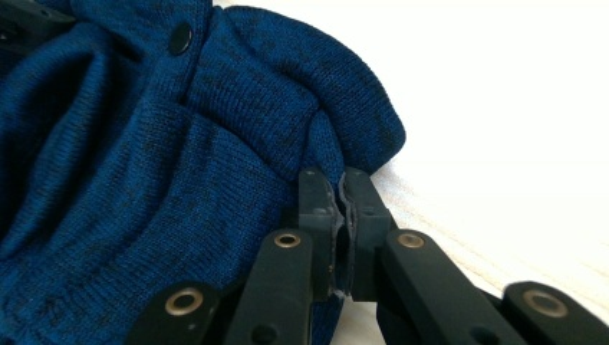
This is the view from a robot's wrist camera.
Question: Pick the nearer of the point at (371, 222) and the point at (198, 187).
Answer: The point at (371, 222)

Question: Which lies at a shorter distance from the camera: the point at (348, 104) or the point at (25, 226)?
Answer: The point at (348, 104)

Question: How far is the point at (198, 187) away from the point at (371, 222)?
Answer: Around 0.057 metres

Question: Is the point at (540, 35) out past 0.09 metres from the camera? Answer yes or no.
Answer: Yes

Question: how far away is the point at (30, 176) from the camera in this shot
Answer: Around 0.127 metres

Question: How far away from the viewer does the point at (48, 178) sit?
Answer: Around 0.125 metres

